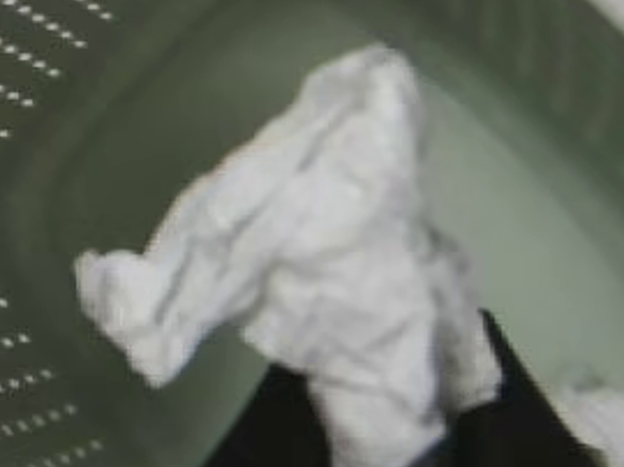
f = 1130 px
- What's the spatial distance between the crumpled white tissue wad at (x=324, y=271) and the spot at (x=1, y=329)? [cm] Roughly is fine.
- ~23 cm
- What is the depth value of the spot at (x=8, y=206)? [cm] Roughly is fine.
- ~33 cm
- When you look at this picture and think about how far things are from the camera, which would you say is nearer, the spot at (x=269, y=3) or the crumpled white tissue wad at (x=324, y=271)?
- the crumpled white tissue wad at (x=324, y=271)
- What's the depth of the spot at (x=1, y=329) in this frame? [cm] Roughly is fine.
- ~32 cm
- The spot at (x=12, y=230): less than 50 cm from camera?
- yep
- depth from camera for the spot at (x=373, y=357)
[cm] Roughly is fine.
- ~10 cm
